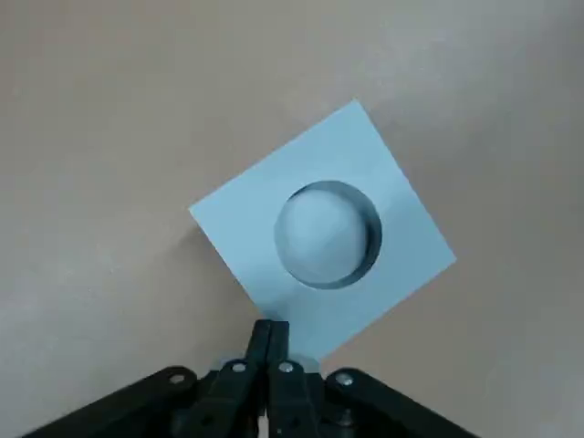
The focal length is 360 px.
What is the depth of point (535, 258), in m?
0.26
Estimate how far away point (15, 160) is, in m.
0.22
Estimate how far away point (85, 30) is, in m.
0.22
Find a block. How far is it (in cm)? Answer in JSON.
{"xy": [324, 234], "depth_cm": 17.3}
